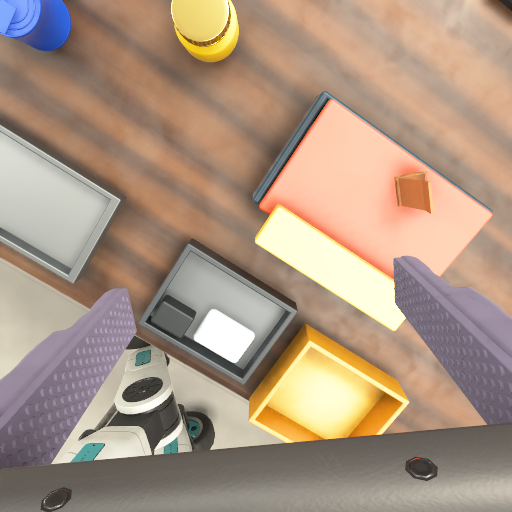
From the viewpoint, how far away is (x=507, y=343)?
0.377 ft

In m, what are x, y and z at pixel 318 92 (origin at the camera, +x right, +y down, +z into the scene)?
(0.063, -0.164, 0.423)

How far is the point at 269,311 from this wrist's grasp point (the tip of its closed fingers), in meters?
0.274

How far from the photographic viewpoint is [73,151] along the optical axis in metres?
0.441

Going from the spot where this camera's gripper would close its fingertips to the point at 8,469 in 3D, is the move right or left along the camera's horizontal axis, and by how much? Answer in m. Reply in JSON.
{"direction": "left", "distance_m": 0.048}

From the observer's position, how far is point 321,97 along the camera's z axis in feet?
1.241

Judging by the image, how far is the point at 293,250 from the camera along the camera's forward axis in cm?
38.0

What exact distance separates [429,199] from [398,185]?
4.6cm

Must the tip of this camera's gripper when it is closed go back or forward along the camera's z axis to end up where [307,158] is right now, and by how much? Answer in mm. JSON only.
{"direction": "forward", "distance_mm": 170}

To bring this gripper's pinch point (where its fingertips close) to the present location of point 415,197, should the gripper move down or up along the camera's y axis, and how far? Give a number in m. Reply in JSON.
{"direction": "up", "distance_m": 0.069}

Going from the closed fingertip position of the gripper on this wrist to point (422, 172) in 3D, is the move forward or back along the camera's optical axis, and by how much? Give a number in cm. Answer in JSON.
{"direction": "forward", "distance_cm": 16.6}

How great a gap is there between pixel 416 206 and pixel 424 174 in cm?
3.1

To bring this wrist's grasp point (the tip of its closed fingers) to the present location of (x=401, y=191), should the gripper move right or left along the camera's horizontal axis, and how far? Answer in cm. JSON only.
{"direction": "right", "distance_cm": 12.7}

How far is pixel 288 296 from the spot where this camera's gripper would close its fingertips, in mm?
278

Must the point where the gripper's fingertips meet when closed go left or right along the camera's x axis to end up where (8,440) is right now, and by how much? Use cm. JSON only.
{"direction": "left", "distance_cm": 6.7}

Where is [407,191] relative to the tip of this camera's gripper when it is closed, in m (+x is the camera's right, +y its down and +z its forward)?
(0.130, -0.076, 0.161)

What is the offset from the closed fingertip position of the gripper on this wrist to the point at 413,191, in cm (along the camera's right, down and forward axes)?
(13.2, -7.4, 15.3)

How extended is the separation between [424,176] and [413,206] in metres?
0.027

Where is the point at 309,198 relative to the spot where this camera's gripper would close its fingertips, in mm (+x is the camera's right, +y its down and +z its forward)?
(47, -72, 181)

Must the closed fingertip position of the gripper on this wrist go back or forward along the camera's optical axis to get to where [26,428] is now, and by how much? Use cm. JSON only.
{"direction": "back", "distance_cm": 8.9}
